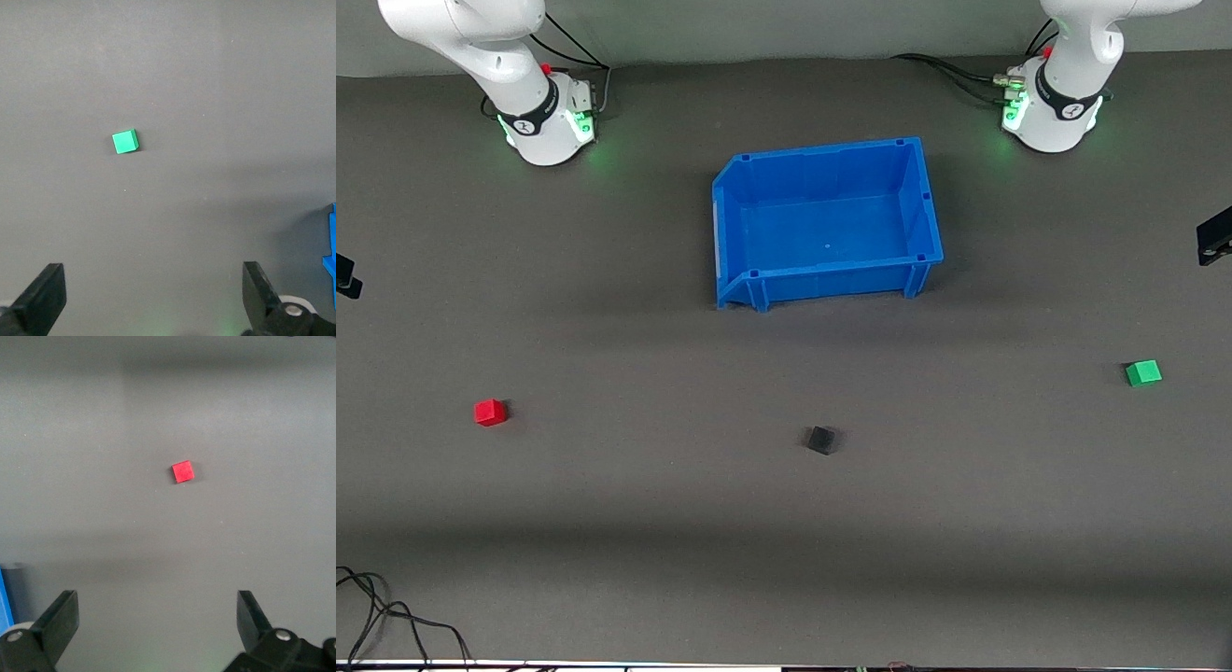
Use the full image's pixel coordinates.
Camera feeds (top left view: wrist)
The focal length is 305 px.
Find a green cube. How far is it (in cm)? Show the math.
Location: (125, 140)
Endpoints: (114, 145), (138, 138)
Span in pixels = √((138 − 114)² + (145 − 138)²) = 25 px
Real span ≈ 4.5 cm
Depth = focal length × real span ÷ span in pixels = 305 × 4.5 ÷ 25 = 54.9 cm
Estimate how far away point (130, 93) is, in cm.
56.1
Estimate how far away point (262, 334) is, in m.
0.088
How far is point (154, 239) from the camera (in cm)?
63.3
